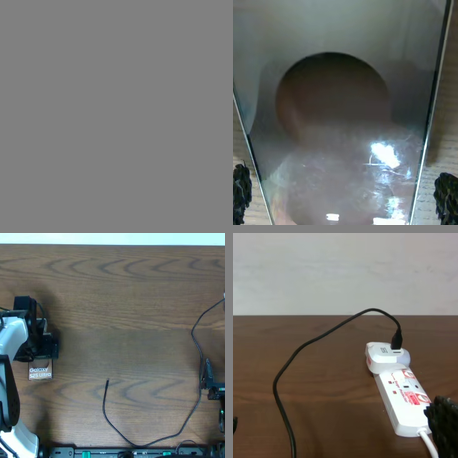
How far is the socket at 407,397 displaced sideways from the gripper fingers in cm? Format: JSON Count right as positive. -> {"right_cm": 12.4}
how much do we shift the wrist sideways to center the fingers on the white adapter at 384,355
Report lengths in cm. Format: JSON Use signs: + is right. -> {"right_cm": 10.1}
